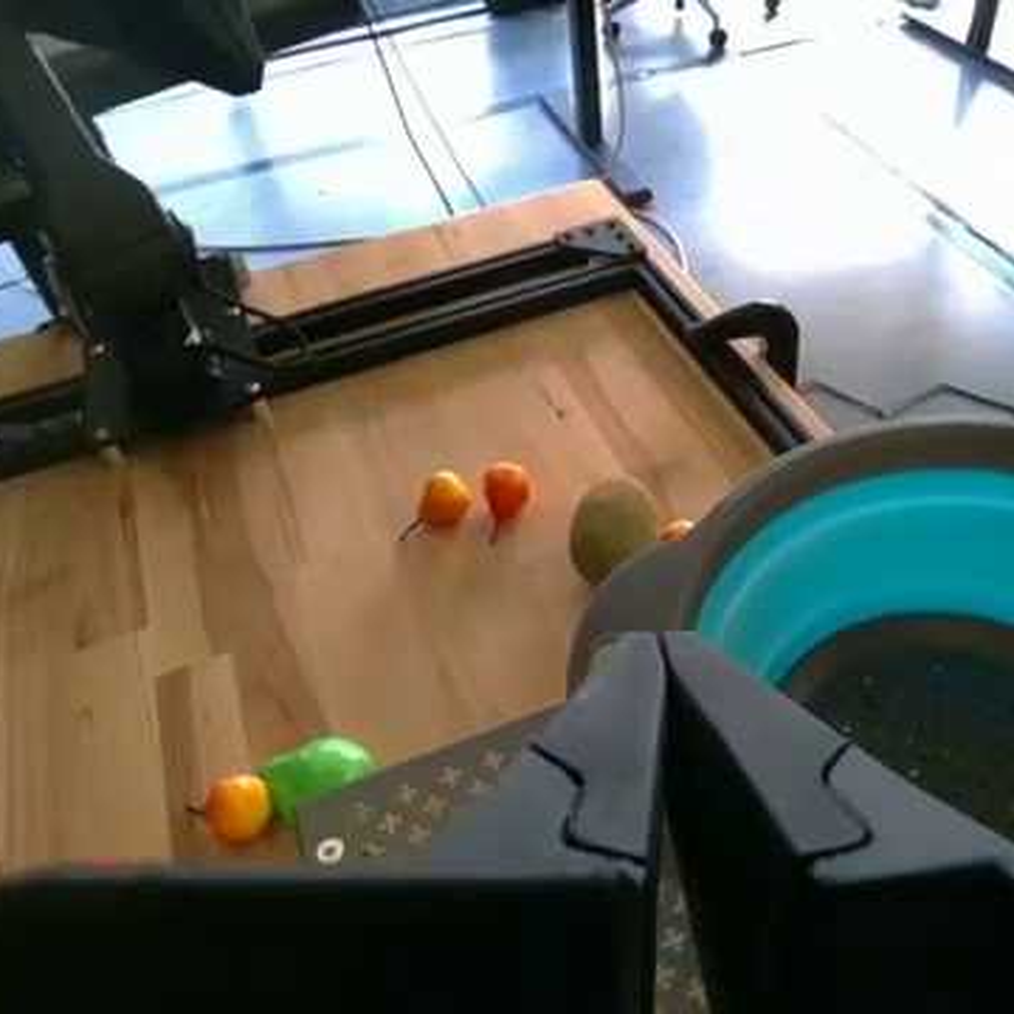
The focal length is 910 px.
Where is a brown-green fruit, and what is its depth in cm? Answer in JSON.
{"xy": [618, 511], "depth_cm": 52.6}
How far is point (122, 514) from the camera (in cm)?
61.5
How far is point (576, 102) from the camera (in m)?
2.822
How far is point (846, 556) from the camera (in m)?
0.317
